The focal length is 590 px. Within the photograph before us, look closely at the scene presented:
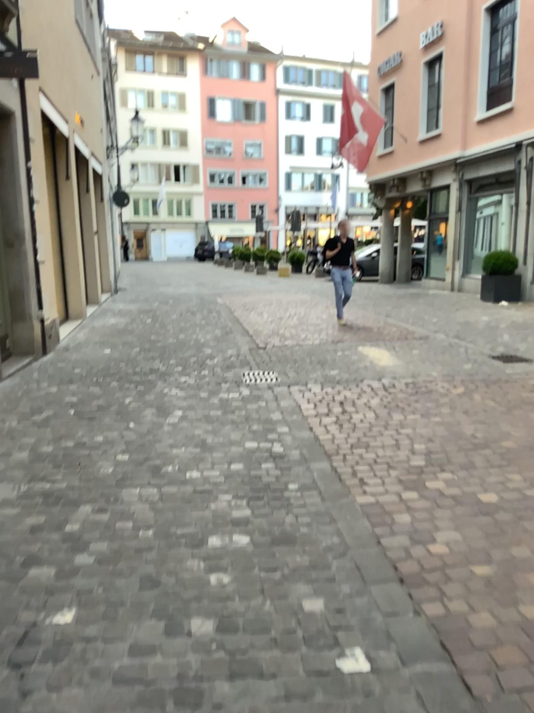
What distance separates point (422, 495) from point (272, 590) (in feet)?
3.82

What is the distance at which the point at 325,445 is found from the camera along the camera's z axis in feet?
12.9

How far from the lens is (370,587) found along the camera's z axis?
91.4 inches

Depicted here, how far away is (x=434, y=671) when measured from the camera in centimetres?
187

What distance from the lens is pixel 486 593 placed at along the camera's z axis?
2252 mm

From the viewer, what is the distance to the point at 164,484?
332cm

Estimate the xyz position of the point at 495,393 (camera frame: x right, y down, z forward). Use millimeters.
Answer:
(1863, 358, 4773)

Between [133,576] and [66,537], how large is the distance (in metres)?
0.52

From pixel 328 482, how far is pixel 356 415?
113 centimetres

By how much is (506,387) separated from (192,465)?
2.80 metres

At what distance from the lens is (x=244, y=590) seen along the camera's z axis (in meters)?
2.30

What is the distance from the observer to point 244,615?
6.96 feet

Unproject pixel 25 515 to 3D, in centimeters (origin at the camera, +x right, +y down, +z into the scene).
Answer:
(-120, 83, 292)

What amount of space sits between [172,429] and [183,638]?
222cm

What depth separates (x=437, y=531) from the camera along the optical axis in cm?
274

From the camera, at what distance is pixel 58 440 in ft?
12.7

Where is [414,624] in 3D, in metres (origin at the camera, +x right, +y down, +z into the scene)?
(0.53, 0.99, 2.11)

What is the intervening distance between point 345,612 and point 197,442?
6.43 ft
